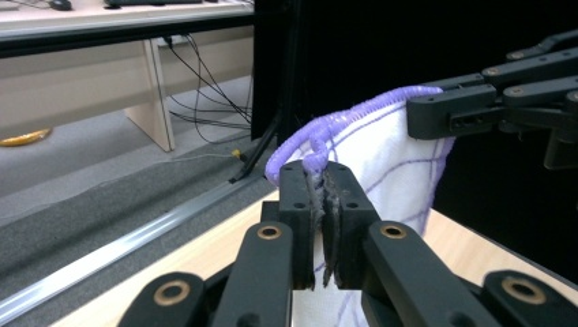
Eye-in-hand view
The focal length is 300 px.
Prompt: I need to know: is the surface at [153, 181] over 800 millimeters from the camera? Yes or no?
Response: yes

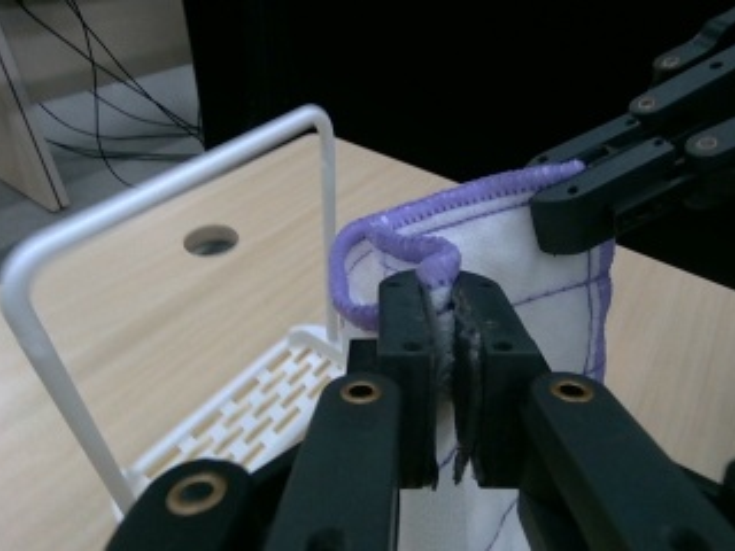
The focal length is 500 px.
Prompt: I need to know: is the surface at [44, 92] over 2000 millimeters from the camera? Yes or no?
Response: no

